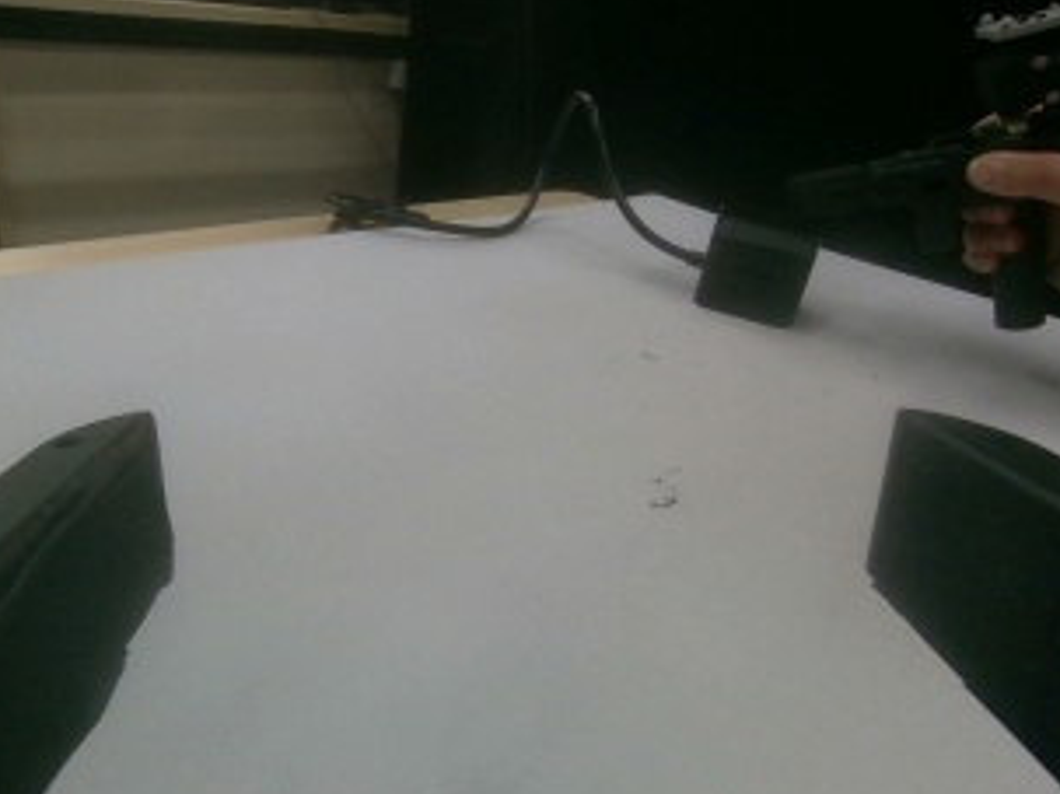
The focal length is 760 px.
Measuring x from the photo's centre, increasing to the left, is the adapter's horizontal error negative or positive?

negative

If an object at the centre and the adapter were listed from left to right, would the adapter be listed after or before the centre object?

after

